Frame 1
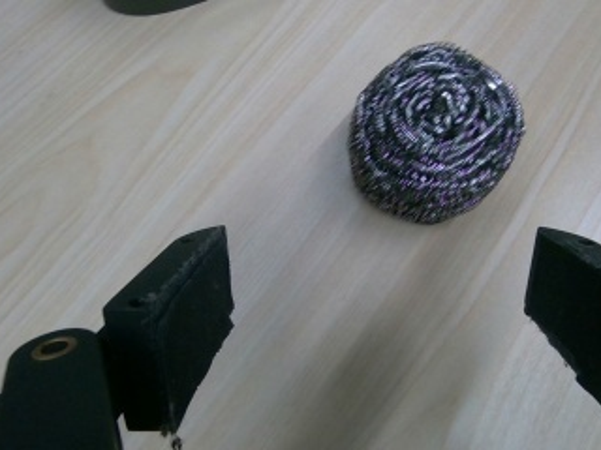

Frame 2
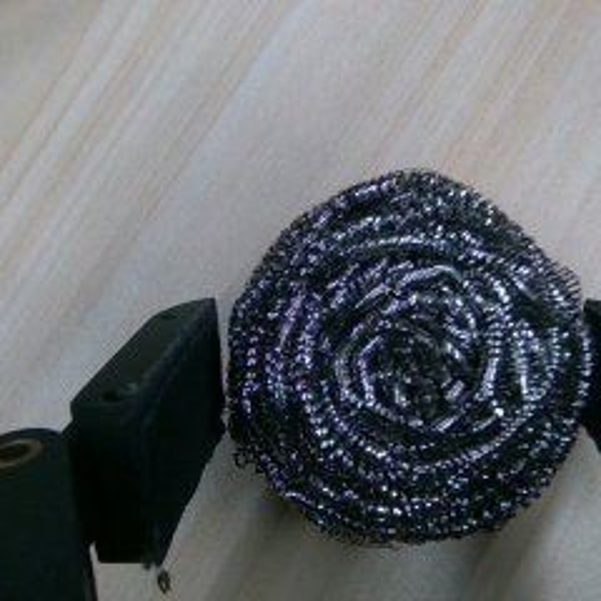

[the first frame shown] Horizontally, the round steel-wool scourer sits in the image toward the right.
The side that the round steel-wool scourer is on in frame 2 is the right.
